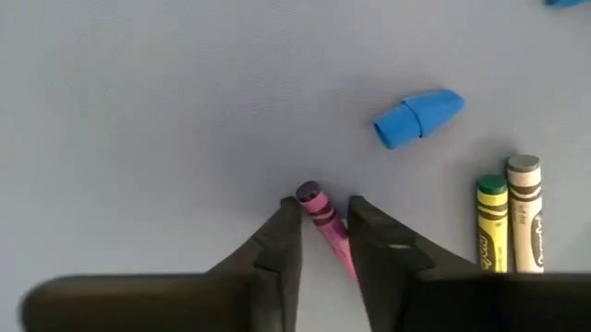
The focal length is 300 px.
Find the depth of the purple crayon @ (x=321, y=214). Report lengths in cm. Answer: 9.6 cm.
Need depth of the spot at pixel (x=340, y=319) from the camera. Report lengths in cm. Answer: 12.6 cm.
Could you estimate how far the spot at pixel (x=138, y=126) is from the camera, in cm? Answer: 8.5 cm.
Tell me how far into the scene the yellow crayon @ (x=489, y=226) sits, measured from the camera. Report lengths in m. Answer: 0.101 m.
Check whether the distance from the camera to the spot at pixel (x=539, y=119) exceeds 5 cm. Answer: Yes.
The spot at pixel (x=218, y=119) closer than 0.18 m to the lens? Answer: Yes.
